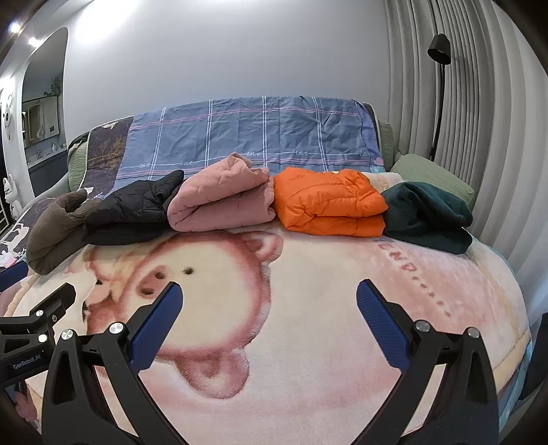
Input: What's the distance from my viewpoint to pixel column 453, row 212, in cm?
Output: 35 cm
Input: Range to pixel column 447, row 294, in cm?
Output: 26 cm
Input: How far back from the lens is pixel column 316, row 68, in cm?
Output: 114 cm
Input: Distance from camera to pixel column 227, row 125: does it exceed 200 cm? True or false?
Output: false
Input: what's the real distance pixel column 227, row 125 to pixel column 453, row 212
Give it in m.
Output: 1.15 m
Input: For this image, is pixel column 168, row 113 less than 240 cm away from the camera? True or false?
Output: true
